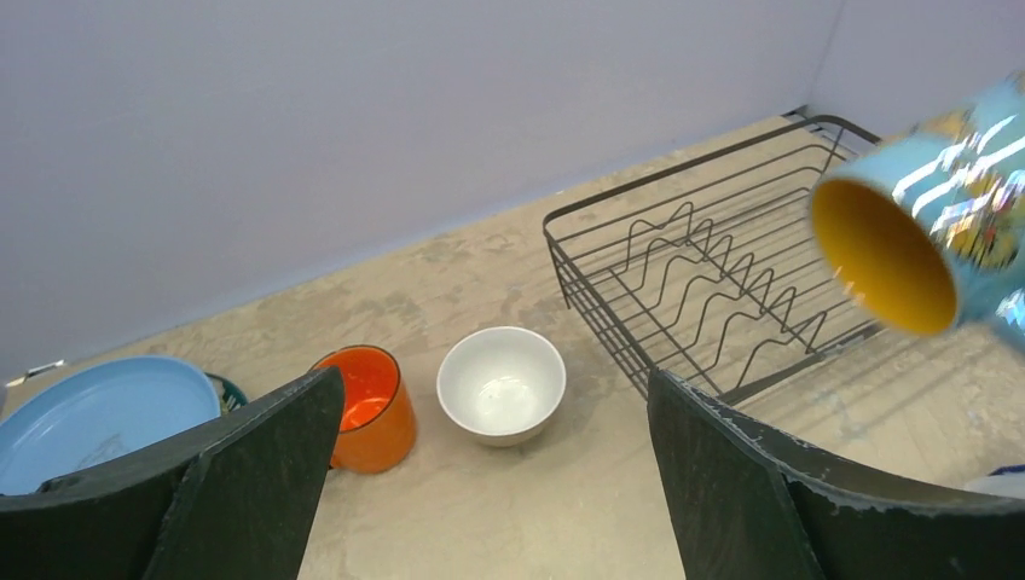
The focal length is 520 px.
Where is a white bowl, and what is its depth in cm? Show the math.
Pixel: (503, 369)
Edges: (454, 346), (549, 417)
Apparent size = √((549 - 454)² + (417 - 346)²) = 119 px
True size ≈ 11.0 cm
Distance from the camera = focal length · true size / apparent size = 520 · 11.0 / 119 = 48.1 cm
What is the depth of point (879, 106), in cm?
76.6
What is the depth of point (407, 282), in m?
0.643
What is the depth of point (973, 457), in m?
0.448
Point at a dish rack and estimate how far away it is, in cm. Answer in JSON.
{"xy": [702, 290], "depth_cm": 59.5}
